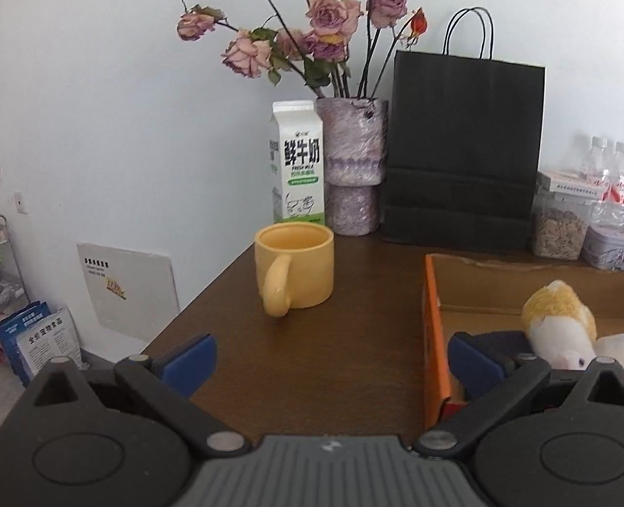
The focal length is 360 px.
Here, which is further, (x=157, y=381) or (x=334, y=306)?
(x=334, y=306)

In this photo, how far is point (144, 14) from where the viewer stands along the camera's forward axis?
68.1 cm

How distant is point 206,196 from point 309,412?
651mm

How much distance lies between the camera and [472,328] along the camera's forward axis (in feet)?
1.230

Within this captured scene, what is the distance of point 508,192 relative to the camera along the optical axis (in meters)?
0.529

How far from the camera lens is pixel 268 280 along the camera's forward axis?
1.216ft

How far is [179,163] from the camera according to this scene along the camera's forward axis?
81.0 cm

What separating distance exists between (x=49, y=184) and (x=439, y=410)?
129.5 centimetres

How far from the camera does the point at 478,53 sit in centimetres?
54.1

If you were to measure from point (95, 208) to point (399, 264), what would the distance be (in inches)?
35.54

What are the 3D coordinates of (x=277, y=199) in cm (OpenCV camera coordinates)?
(-5.9, -8.9, 59.9)

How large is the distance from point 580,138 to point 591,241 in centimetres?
20.8

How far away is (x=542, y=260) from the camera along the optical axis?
1.768 ft

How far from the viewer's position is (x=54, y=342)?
1129mm

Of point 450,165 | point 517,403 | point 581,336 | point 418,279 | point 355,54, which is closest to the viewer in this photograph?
point 517,403

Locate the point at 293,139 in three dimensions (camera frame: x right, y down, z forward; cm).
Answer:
(-3.0, -17.6, 54.1)

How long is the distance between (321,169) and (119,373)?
526mm

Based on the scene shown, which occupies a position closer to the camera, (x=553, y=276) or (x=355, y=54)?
(x=553, y=276)

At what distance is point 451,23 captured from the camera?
0.535 metres

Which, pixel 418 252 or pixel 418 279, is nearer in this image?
pixel 418 279

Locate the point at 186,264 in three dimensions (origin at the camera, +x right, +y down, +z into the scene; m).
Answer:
(-0.332, 0.030, 0.921)

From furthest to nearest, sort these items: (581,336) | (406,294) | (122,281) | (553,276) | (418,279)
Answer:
1. (122,281)
2. (418,279)
3. (406,294)
4. (553,276)
5. (581,336)

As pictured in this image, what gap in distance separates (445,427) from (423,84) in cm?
56.7
